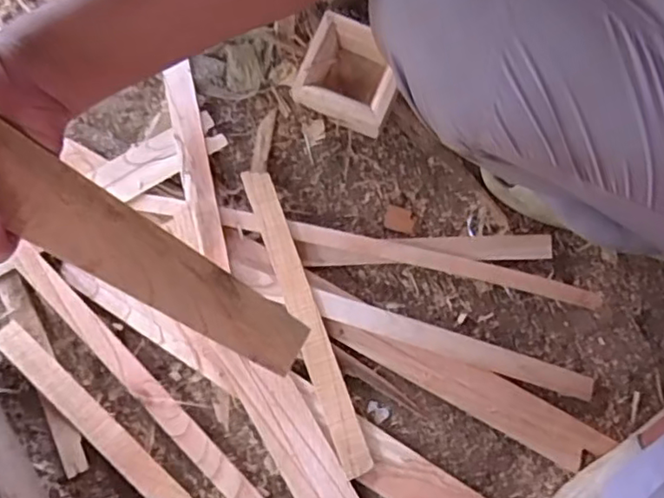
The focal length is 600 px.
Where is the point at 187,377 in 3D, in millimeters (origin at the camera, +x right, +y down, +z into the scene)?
(-165, 147, 688)

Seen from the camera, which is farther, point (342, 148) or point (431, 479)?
point (342, 148)

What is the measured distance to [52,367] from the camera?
67.4cm

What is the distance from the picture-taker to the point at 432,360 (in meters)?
0.691

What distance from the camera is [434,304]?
0.718 metres

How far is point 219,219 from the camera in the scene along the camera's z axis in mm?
705

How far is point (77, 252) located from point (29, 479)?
339mm

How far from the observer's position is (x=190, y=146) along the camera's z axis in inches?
28.50

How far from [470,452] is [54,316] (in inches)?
19.73

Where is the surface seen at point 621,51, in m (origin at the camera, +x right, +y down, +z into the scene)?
(0.185, -0.126, 0.372)

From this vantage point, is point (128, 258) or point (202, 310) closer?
point (128, 258)

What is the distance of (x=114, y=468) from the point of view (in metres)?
0.655

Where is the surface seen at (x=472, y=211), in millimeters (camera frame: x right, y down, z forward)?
(177, -48, 743)

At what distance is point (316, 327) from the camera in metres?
0.686

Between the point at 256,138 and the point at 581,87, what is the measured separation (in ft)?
1.476

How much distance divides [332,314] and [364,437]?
0.466 feet

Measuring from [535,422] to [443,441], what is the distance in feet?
0.363

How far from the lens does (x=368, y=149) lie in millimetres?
762

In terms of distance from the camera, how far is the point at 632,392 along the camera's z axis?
68.2cm

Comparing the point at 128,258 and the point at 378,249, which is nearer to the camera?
the point at 128,258

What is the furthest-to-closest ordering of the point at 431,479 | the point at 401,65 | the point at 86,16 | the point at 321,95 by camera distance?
the point at 321,95
the point at 431,479
the point at 401,65
the point at 86,16

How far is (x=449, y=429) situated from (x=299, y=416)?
173 mm

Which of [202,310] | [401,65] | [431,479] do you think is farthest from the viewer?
[431,479]
